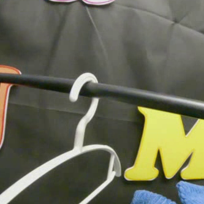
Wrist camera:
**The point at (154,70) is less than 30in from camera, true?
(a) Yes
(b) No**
(a)

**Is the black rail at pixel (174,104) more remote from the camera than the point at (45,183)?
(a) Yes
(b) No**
(b)

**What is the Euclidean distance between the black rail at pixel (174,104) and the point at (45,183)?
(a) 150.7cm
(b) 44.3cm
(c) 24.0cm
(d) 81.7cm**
(b)

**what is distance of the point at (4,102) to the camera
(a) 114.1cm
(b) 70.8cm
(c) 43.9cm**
(c)

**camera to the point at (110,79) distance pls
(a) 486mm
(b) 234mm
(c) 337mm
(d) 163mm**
(a)

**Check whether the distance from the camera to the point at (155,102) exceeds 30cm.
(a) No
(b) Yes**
(a)

